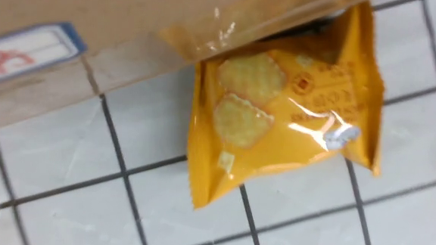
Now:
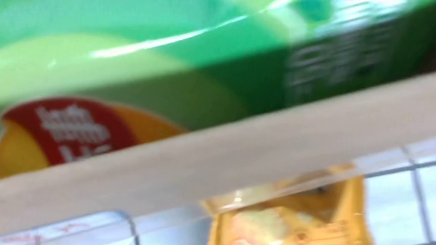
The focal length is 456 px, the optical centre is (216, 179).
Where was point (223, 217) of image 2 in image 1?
[207, 68]
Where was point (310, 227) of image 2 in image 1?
[313, 71]
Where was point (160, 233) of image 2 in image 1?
[131, 96]
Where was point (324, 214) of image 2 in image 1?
[327, 56]
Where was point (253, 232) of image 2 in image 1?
[245, 83]
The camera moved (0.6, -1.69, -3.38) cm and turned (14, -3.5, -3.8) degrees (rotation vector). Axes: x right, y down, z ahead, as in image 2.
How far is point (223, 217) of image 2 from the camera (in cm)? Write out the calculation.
Match in image 1: (207, 68)
Lens distortion: small
Corrected for the turn = (207, 68) rotated by (-14, 3.5, 3.8) degrees = (238, 182)
Disparity in y = 182 - 217 = -35 px
Pixels from centre = 182 - 179 = 3 px
Depth = (focal length · move down - pixels from centre · move ahead) / disparity = (456 · (-1.69) - 3 · (-3.38)) / (-35) = (-770.64 - (-10.14)) / (-35) = -760.5 / (-35) = 21.7 cm
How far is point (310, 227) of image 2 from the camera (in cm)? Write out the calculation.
Match in image 1: (313, 71)
Lens distortion: small
Corrected for the turn = (313, 71) rotated by (-14, 3.5, 3.8) degrees = (343, 191)
Disparity in y = 191 - 227 = -36 px
Pixels from centre = 191 - 179 = 12 px
Depth = (focal length · move down - pixels from centre · move ahead) / disparity = (456 · (-1.69) - 12 · (-3.38)) / (-36) = (-770.64 - (-40.56)) / (-36) = -730.08 / (-36) = 20.3 cm
